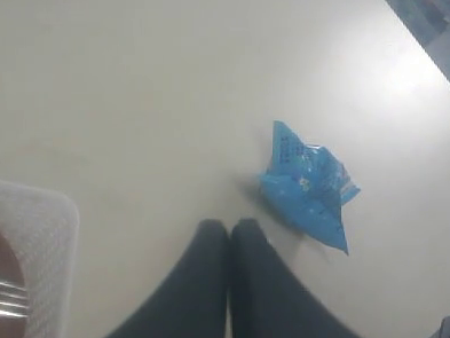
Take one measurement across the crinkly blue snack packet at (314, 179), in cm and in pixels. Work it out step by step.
True span: about 8.7 cm
Endpoints: (289, 223), (331, 152)
Span in pixels = sqrt((331 - 289)^2 + (223 - 152)^2) = 82 px
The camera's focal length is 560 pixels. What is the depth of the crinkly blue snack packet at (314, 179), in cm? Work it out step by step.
Depth = focal length * true span / span in pixels = 560 * 8.7 / 82 = 59.4 cm
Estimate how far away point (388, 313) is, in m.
0.602
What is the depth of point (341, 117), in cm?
74.2
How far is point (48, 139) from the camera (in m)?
0.497
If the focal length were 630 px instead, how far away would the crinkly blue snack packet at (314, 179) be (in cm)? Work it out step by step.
Depth = focal length * true span / span in pixels = 630 * 8.7 / 82 = 66.8 cm
